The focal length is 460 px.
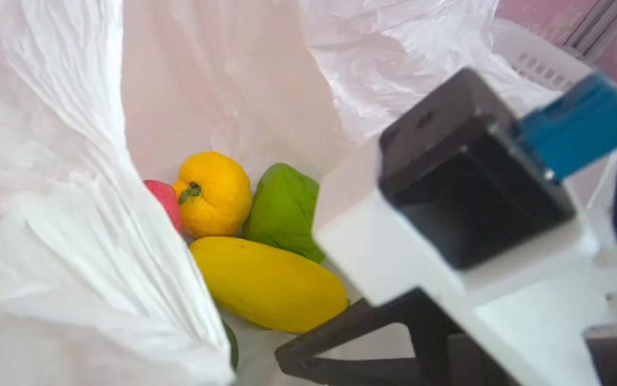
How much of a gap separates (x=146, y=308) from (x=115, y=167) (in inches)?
1.32

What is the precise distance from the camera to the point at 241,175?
368 millimetres

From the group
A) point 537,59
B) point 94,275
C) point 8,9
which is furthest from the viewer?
point 537,59

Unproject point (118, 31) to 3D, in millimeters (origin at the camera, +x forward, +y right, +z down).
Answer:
(122, -52, -42)

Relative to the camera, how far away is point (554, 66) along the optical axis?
566mm

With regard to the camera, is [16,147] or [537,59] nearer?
[16,147]

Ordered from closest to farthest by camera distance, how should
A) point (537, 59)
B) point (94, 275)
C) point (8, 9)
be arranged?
point (94, 275)
point (8, 9)
point (537, 59)

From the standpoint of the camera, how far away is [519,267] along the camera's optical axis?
0.117m

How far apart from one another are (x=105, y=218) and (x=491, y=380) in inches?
4.86

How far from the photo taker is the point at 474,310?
120 millimetres

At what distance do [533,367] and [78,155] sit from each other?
119mm

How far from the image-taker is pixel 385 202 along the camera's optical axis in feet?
0.359

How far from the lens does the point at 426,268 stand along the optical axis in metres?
0.116

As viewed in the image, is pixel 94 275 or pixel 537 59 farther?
pixel 537 59

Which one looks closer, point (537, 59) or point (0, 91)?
point (0, 91)

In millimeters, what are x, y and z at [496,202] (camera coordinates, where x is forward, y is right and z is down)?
(109, 35, 3)

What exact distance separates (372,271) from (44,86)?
9.4 cm

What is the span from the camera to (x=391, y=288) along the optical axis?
12.1cm

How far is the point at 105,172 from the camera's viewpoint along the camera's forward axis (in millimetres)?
102

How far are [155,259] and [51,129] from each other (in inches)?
1.71

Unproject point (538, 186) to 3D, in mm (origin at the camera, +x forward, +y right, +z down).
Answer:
(109, 42, 0)

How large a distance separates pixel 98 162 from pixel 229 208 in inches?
10.04

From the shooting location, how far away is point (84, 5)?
0.121m
